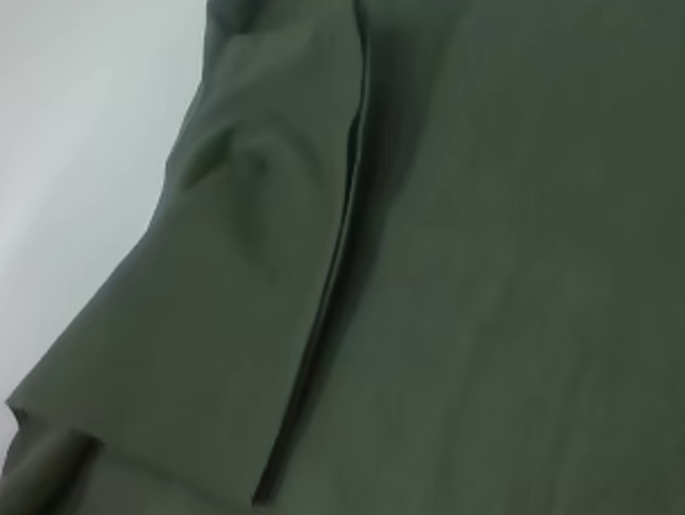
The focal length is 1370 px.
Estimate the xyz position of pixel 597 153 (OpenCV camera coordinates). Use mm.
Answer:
(78, -32, 414)

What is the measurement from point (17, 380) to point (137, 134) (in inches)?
4.72

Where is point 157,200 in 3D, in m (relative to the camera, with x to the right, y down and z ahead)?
(-0.076, -0.024, 0.572)

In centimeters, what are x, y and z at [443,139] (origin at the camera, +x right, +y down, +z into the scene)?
(3.5, -4.1, 47.0)

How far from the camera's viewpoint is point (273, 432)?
1.526ft

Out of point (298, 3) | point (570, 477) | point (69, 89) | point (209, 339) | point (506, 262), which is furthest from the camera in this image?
point (69, 89)

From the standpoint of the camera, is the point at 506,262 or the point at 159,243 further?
the point at 159,243

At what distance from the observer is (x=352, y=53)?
1.648ft

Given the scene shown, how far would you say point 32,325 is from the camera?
626mm

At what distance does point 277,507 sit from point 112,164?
0.241 meters

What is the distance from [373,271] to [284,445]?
0.211ft

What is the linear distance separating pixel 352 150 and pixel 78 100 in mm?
248

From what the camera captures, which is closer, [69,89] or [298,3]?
[298,3]

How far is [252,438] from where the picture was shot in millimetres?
472

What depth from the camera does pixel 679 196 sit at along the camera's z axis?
383mm

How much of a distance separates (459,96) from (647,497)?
0.174 metres

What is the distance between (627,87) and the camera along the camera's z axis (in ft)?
1.367

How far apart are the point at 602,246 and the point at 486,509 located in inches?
3.21

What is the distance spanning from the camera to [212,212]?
0.536m

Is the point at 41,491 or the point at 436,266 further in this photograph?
the point at 41,491

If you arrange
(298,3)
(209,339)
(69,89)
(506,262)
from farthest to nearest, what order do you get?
1. (69,89)
2. (298,3)
3. (209,339)
4. (506,262)

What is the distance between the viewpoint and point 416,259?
453mm

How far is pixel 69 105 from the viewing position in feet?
2.304
